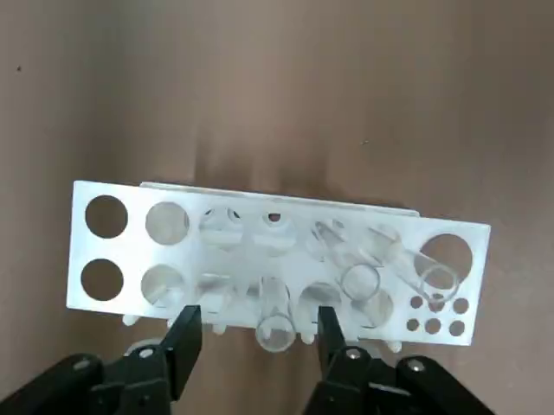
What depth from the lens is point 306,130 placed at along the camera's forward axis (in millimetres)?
269

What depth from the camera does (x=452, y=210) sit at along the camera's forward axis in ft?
0.908

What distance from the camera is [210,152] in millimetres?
269

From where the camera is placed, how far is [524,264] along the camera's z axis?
28.2 centimetres

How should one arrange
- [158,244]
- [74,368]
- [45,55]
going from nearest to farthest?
[74,368]
[158,244]
[45,55]

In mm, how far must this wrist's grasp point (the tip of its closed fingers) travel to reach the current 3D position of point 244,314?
27

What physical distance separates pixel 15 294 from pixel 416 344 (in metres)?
0.341

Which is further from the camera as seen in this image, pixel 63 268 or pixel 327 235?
pixel 63 268

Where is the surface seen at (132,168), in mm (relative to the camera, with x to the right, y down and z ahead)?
(-118, -36, 269)

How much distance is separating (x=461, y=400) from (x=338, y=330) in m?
0.047

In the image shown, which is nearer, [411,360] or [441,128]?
[411,360]

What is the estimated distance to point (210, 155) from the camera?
0.884 ft

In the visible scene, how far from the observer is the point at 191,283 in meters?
0.178

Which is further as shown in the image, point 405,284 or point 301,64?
point 301,64

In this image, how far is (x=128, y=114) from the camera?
26.6cm

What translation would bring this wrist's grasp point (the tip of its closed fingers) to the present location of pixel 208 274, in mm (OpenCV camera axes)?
(-29, -18, 23)

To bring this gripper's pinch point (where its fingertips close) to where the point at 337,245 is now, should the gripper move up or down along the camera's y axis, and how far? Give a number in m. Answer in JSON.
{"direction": "up", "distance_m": 0.033}

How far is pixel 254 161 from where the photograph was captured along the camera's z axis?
0.271 metres

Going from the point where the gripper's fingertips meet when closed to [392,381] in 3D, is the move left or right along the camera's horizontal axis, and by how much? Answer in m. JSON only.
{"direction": "right", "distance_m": 0.042}

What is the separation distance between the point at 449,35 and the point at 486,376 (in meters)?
0.289

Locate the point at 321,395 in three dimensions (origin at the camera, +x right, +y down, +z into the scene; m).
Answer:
(0.010, 0.043, 0.079)

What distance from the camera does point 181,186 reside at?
0.888ft

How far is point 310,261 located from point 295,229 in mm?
19

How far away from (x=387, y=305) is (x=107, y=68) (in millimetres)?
266

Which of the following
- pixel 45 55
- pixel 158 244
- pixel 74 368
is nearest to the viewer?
pixel 74 368

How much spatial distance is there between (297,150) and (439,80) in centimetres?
12.7

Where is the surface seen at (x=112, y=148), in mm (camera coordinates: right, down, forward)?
(-133, -51, 268)
